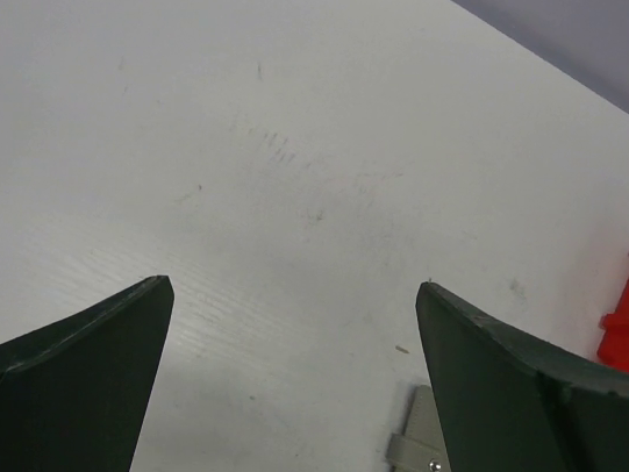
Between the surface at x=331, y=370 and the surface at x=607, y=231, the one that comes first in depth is the surface at x=331, y=370.
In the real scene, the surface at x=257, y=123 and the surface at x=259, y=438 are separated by 240 mm, point to point.
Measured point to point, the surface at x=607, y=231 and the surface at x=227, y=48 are 408 mm apart.
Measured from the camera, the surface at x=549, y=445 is 67 mm away.
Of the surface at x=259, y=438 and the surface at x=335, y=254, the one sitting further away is the surface at x=335, y=254.
